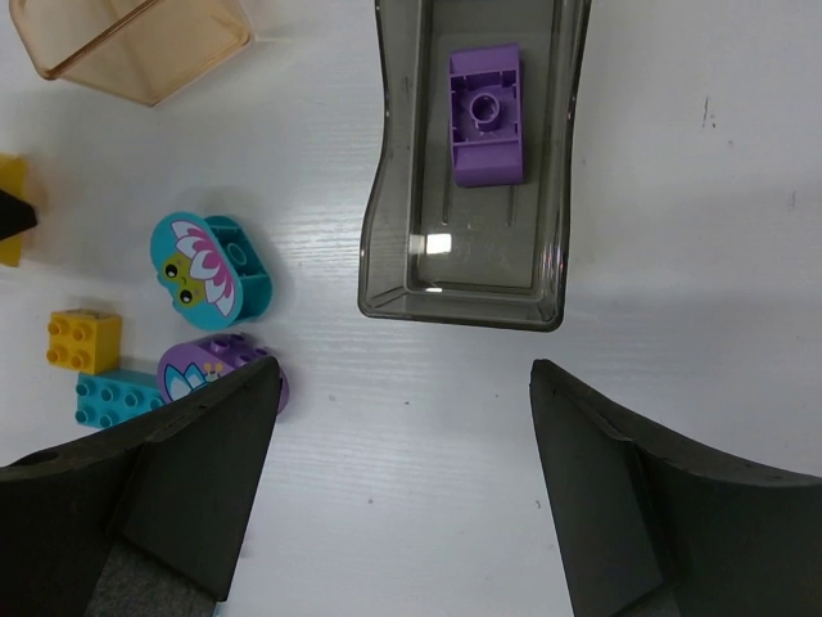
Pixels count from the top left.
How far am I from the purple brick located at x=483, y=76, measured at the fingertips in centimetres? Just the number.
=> 14.2
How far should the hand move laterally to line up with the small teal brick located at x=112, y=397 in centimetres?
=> left: 16.9
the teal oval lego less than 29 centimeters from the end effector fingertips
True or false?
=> true
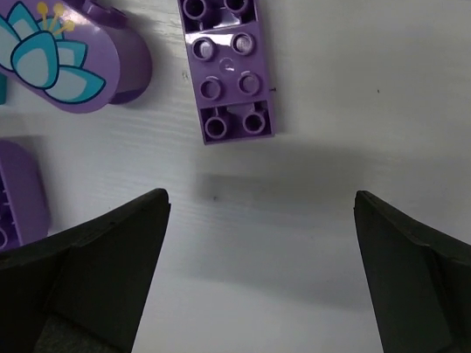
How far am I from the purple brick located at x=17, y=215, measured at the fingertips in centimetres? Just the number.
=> 11.7
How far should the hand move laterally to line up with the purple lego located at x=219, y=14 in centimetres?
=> left: 1.7
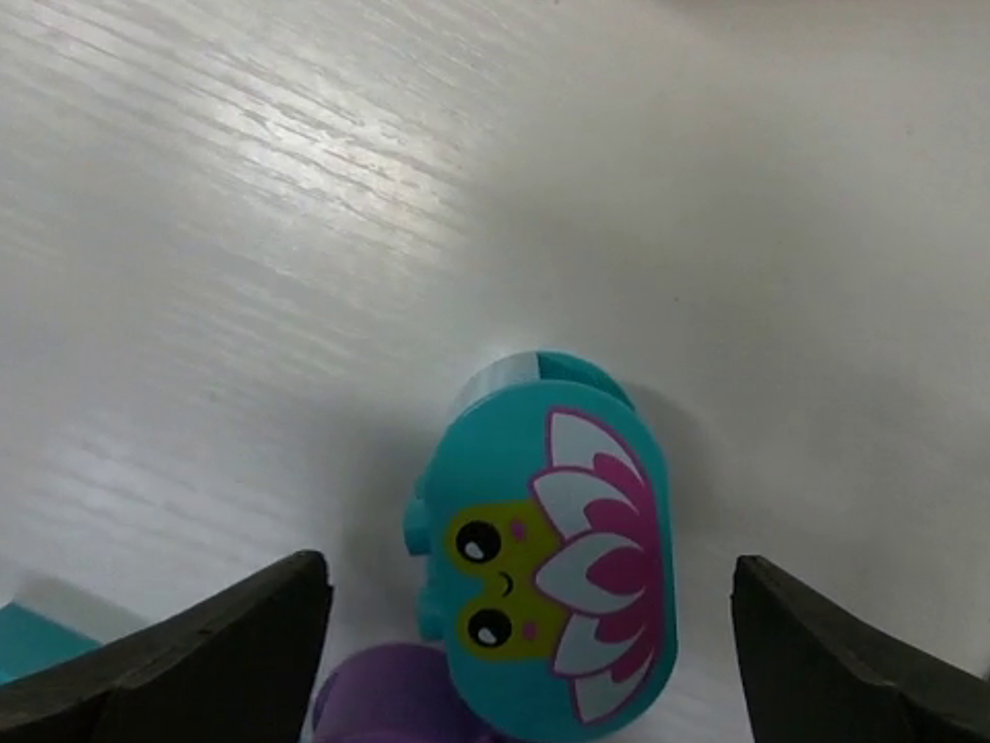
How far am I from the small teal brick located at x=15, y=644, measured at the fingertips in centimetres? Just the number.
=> 9.7
